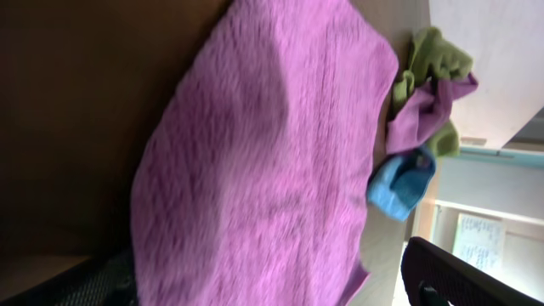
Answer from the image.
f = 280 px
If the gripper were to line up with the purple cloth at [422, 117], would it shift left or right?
right

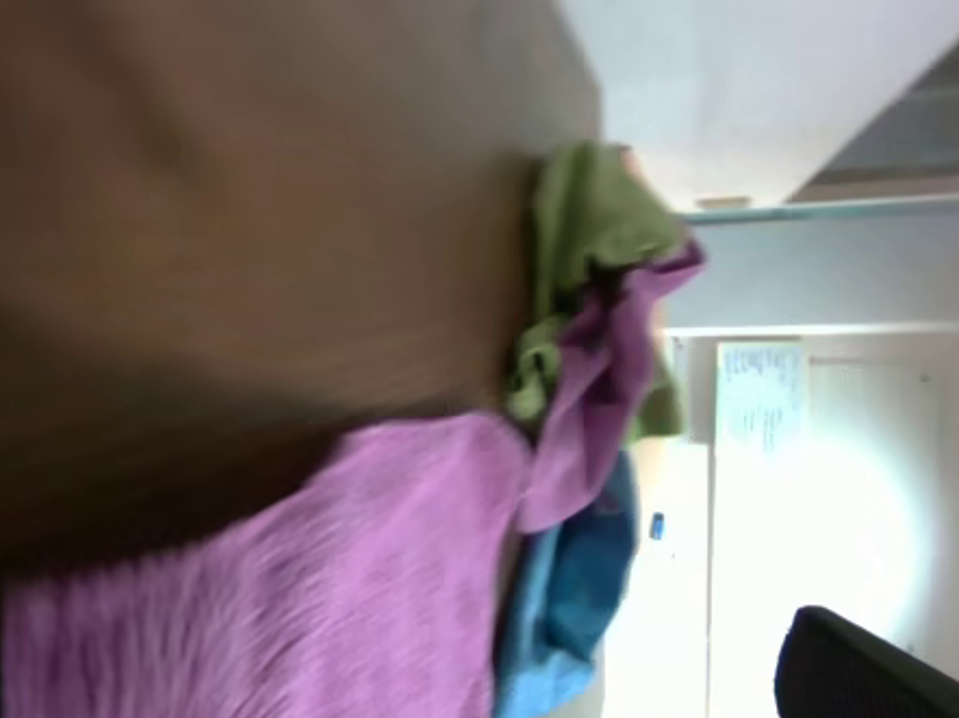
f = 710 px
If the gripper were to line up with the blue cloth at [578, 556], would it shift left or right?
right

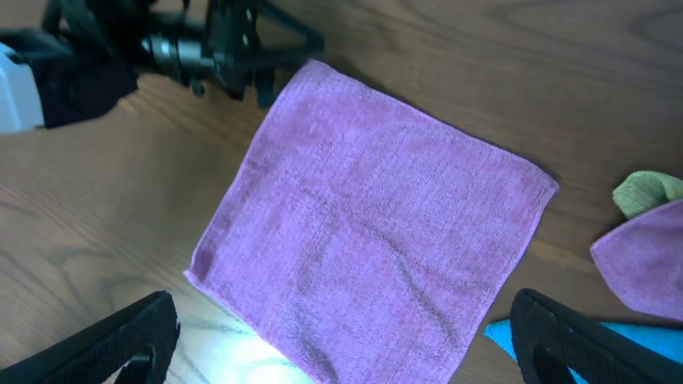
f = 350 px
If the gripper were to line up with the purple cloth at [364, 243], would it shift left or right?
right

